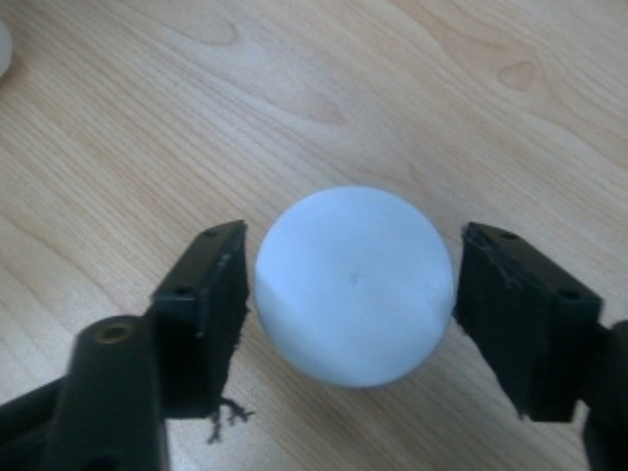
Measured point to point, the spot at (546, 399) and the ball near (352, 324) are 3cm apart.
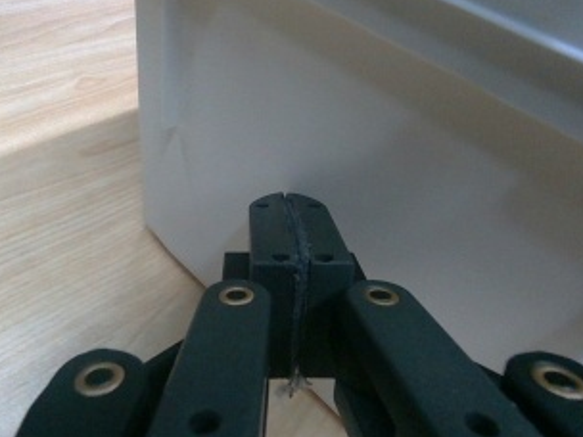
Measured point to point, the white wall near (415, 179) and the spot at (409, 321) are 3cm apart.
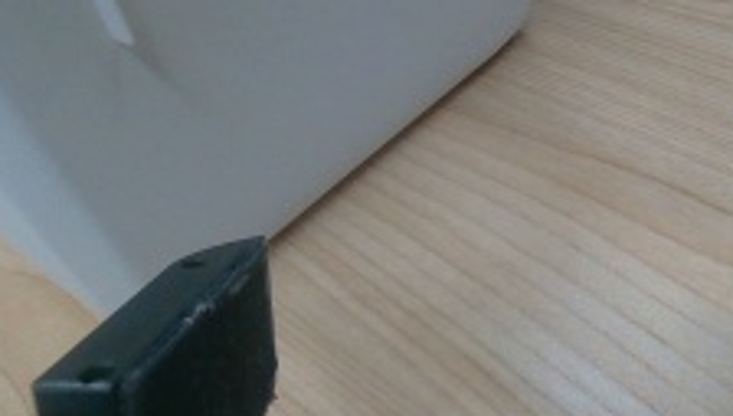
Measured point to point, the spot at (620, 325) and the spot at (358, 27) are 9cm apart.
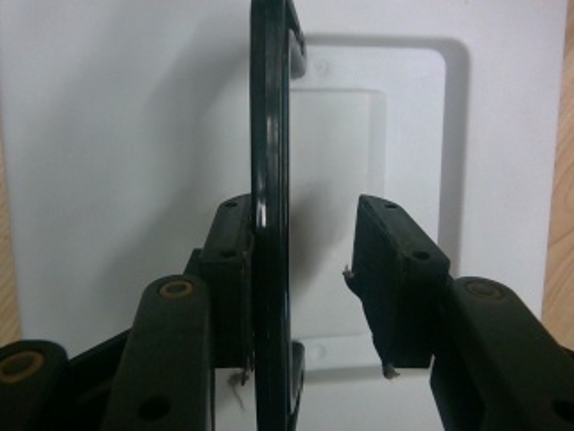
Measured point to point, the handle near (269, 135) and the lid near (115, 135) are 8cm apart.
